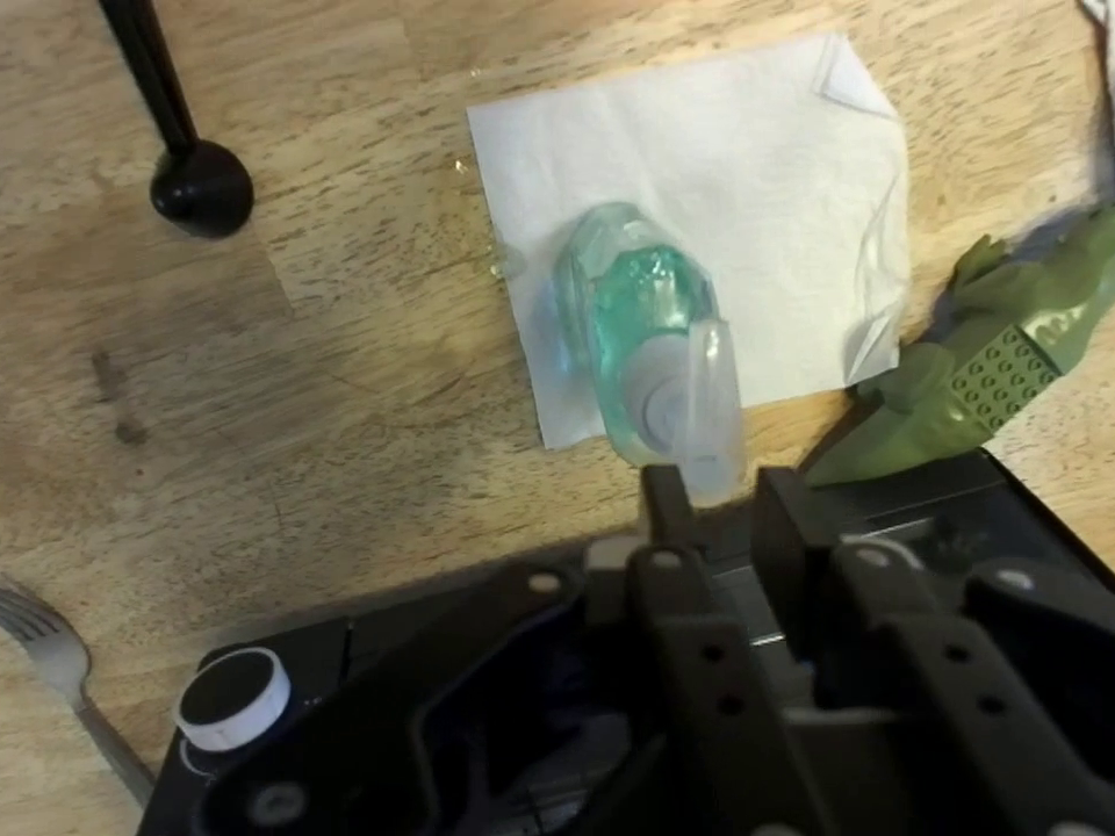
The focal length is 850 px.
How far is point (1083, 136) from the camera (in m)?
0.342
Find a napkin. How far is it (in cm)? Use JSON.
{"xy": [784, 233], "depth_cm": 34.7}
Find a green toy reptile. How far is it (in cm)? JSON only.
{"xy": [983, 362], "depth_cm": 32.2}
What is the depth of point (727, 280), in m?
0.353
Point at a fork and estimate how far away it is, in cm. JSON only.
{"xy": [63, 665], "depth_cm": 40.6}
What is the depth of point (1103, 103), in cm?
33.7
